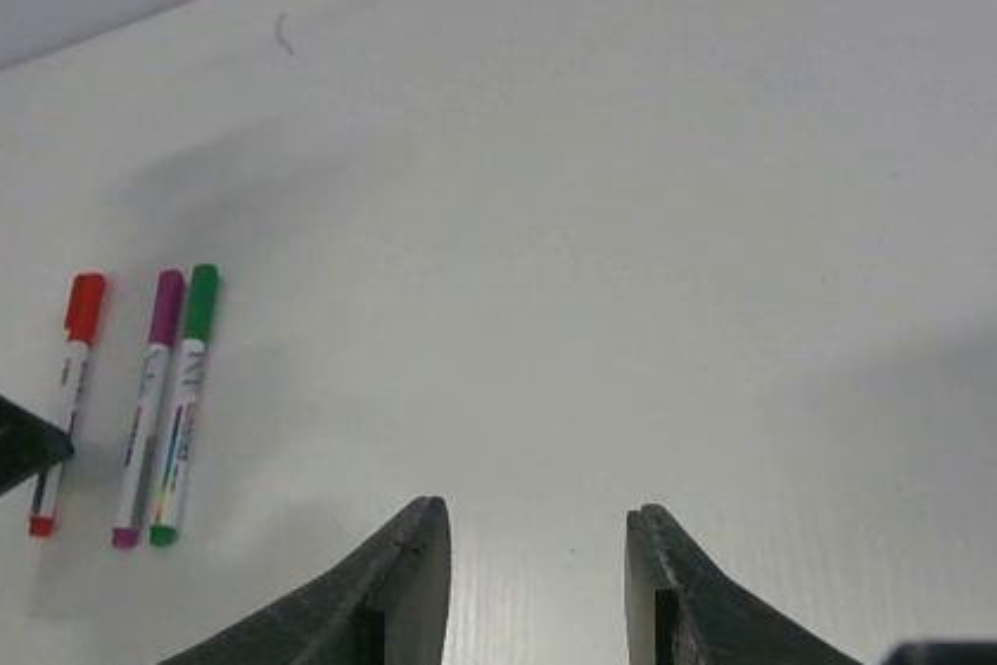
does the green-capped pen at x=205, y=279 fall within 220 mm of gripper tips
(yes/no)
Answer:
no
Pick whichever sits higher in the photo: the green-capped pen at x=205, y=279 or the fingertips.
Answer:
the green-capped pen at x=205, y=279
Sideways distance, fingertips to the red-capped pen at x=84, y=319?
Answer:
left 249 mm
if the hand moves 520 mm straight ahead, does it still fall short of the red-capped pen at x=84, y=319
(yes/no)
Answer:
no
